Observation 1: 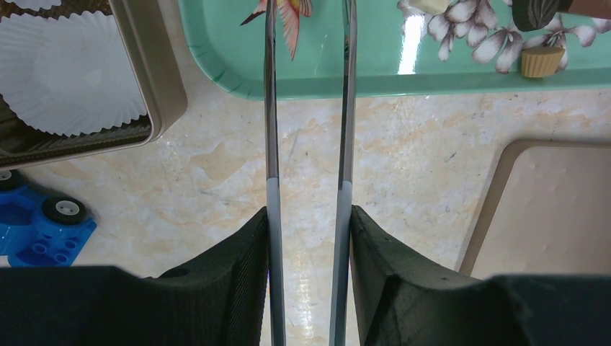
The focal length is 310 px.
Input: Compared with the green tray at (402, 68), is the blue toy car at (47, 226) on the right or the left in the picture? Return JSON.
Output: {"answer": "left"}
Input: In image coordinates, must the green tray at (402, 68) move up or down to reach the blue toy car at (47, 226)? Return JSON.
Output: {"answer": "down"}
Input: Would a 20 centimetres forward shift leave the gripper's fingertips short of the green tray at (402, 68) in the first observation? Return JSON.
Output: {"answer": false}
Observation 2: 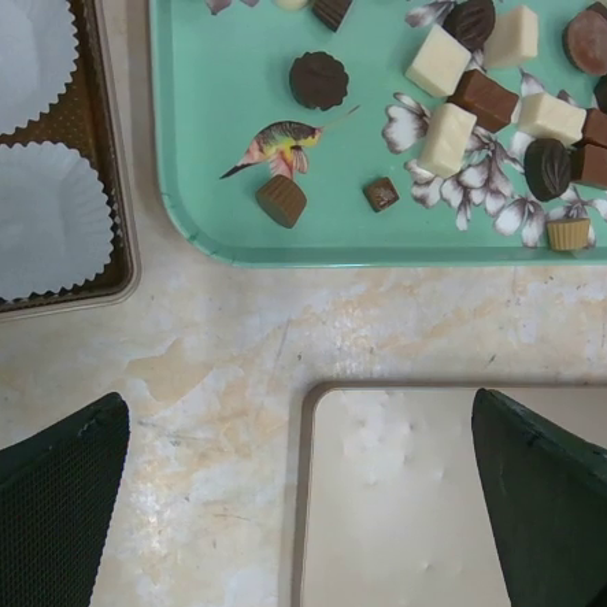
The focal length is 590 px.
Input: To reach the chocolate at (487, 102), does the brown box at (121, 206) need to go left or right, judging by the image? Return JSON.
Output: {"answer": "right"}
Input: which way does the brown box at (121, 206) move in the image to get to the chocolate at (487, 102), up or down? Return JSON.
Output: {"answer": "up"}
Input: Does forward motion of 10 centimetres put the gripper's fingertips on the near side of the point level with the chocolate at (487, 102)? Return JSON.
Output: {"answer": true}
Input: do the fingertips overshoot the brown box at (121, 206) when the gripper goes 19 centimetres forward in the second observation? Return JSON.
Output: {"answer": true}
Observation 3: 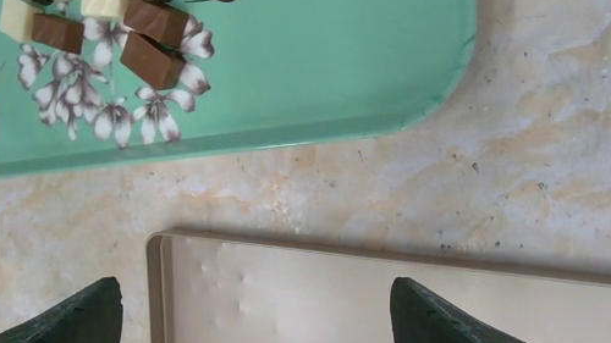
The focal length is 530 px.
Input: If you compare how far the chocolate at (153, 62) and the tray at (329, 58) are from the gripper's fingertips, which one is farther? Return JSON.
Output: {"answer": "chocolate"}
